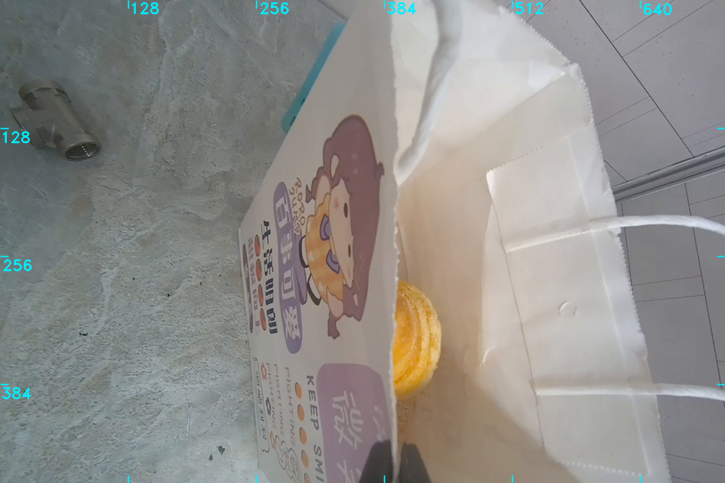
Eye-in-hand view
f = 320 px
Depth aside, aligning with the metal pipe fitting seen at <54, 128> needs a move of twenty-five centimetres left and seven centimetres up.
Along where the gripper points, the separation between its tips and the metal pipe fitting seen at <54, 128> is nineteen centimetres.
